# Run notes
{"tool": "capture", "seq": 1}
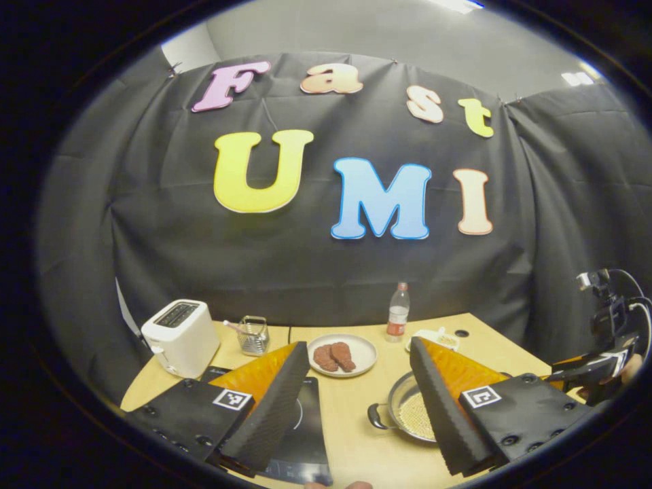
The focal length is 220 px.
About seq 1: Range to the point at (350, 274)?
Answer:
~0.706 m
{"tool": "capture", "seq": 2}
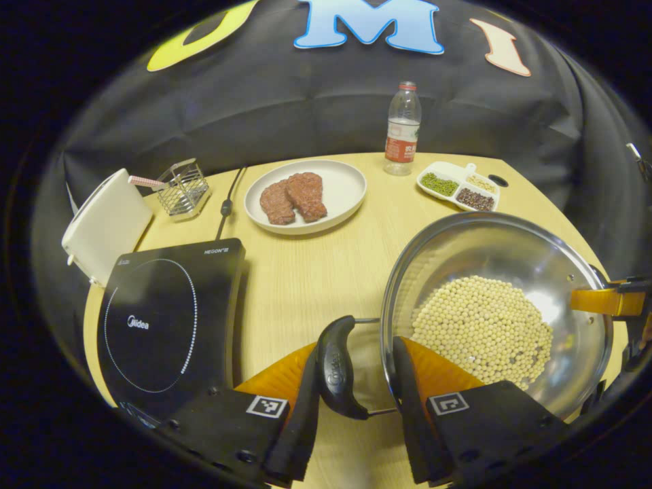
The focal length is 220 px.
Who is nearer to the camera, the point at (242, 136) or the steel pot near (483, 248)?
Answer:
The steel pot near (483, 248)
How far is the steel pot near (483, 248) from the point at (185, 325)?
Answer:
~0.342 m
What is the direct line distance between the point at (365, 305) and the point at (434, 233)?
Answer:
~0.115 m
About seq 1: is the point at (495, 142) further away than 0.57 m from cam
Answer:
Yes
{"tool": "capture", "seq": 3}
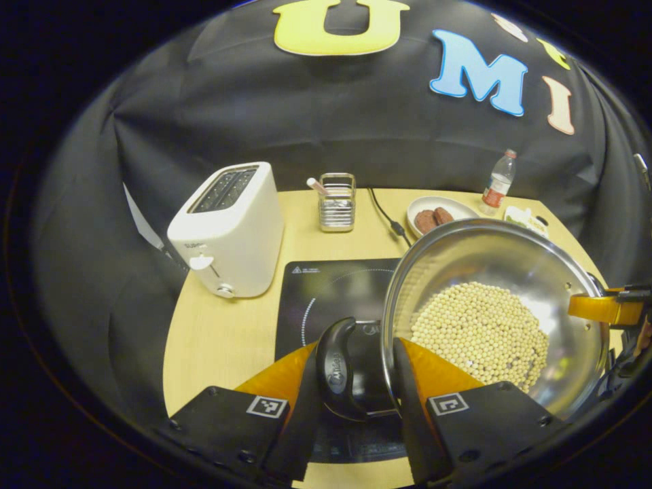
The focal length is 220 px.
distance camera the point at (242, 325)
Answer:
~0.283 m
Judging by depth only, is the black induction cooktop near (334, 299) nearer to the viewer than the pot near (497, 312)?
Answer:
No
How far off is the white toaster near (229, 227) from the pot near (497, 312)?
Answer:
~0.320 m
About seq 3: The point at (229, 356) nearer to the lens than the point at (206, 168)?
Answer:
Yes
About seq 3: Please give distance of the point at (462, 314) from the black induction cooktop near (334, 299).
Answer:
~0.162 m
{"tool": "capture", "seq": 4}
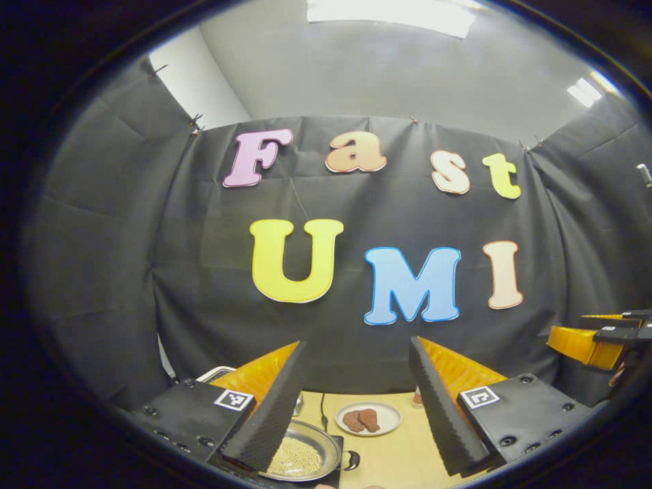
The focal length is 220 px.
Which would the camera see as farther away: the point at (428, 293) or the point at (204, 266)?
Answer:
The point at (204, 266)
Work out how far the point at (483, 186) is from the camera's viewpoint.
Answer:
~0.705 m
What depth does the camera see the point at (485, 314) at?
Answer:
~0.611 m
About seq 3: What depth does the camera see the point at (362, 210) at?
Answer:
~0.460 m
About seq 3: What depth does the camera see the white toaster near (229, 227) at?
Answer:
~0.215 m
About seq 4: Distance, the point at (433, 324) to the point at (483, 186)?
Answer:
~0.673 m
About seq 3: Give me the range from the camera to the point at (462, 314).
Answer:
~0.188 m
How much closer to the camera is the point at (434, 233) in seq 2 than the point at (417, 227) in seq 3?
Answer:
0.199 m
